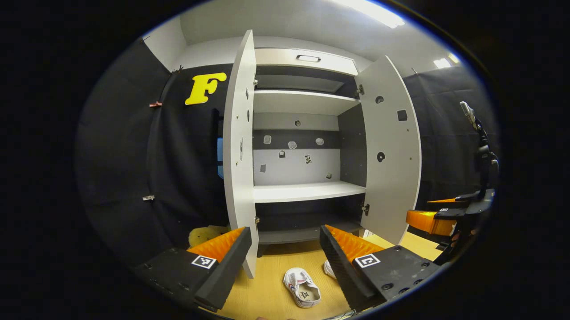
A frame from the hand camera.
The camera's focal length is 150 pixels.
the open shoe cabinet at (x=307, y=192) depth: 55.9 cm
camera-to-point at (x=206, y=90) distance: 76.6 cm
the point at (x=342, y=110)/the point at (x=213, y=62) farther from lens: The point at (x=213, y=62)
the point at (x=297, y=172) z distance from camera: 77.8 cm
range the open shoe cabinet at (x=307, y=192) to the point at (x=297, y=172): 23.2 cm
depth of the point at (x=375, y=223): 43.1 cm
